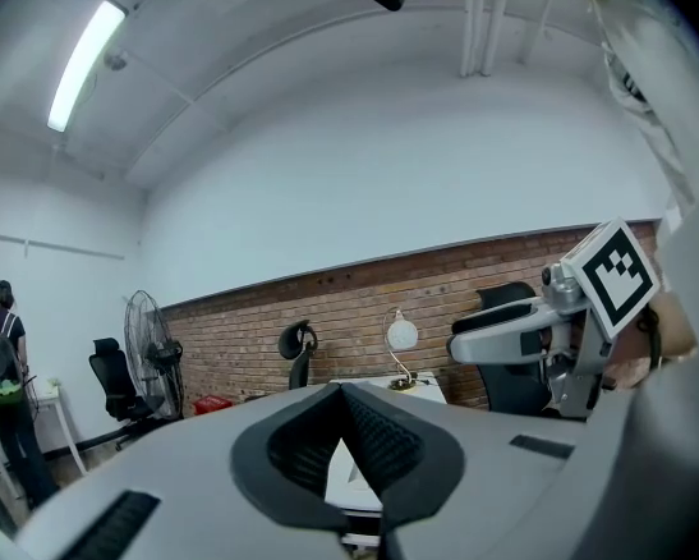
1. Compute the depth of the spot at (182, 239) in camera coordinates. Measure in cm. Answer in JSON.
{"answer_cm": 144.4}
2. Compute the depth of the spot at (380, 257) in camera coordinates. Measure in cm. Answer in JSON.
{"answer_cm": 103.0}
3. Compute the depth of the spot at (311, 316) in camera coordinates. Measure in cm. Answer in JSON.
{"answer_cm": 122.7}
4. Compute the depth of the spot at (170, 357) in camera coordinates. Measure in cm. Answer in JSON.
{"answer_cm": 84.4}
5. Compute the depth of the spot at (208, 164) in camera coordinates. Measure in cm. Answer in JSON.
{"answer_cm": 144.0}
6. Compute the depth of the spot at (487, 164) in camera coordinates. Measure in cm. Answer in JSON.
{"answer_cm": 91.1}
